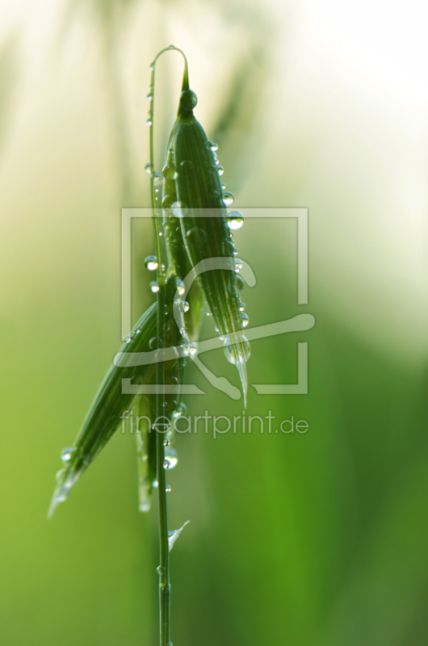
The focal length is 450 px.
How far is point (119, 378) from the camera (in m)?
0.035
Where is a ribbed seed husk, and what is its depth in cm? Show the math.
Pixel: (207, 228)
Endpoints: (182, 93), (245, 391)
Span in pixels = sqrt((245 - 182)^2 + (391 - 93)^2) = 305 px
Actual span: about 2.2 cm
Distance from the camera = focal length * actual span / span in pixels = 450 * 2.2 / 305 = 3.2 cm
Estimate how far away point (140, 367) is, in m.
0.036
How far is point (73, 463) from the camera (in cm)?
3.3
